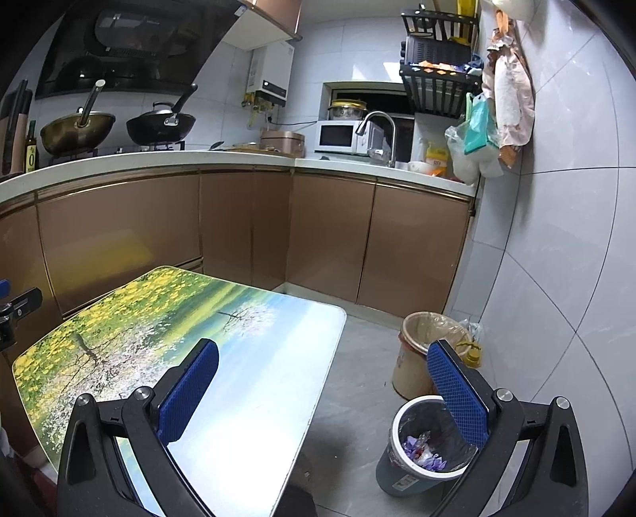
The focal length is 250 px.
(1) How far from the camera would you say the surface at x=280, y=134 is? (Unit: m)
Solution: About 1.489 m
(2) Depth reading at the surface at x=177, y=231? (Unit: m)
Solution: About 0.703 m
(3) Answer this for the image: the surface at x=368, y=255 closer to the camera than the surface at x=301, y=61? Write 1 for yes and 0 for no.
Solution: 1
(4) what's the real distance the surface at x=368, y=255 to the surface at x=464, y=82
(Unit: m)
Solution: About 0.971 m
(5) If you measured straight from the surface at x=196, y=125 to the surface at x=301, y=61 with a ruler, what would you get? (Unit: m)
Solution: About 1.063 m
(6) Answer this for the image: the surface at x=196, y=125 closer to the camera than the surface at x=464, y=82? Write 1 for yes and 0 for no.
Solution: 0
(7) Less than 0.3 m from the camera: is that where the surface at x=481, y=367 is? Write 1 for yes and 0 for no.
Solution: 0
